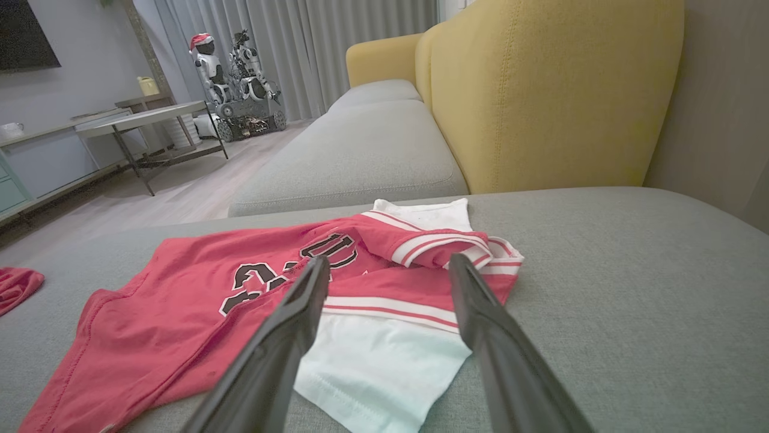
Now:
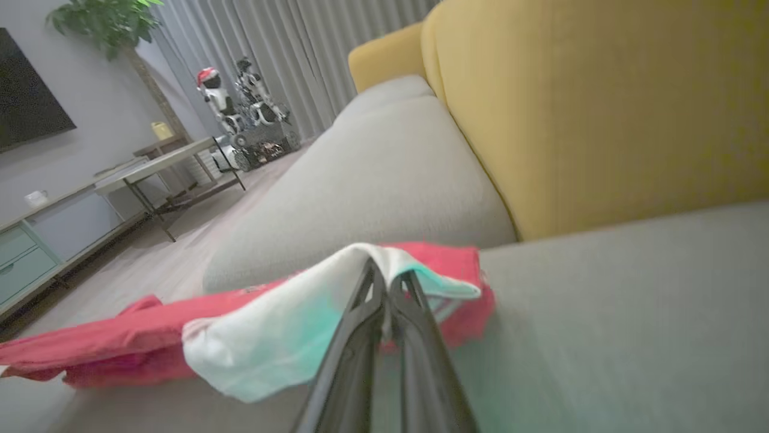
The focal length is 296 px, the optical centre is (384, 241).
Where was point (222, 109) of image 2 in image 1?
[212, 77]
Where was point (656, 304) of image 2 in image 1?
[528, 208]
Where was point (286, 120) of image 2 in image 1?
[275, 99]
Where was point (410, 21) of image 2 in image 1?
[408, 31]
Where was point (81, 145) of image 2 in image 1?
[62, 85]
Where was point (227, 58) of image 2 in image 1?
[225, 28]
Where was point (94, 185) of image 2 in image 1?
[73, 127]
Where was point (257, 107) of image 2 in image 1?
[248, 81]
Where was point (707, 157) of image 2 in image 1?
[583, 158]
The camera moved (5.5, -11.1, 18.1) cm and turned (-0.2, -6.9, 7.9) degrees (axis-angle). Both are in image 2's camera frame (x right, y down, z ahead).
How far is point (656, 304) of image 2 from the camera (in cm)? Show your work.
Same point in image 1: (528, 208)
Lens distortion: too large to triangulate
Depth ≈ 17.8 cm
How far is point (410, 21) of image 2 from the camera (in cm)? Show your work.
Same point in image 1: (408, 31)
Lens distortion: small
Corrected for the turn = (408, 31) rotated by (0.2, 6.9, -7.9) degrees = (415, 23)
Shift in x = 415 - 410 = 5 px, too small to triangulate
Depth ≈ 290.3 cm
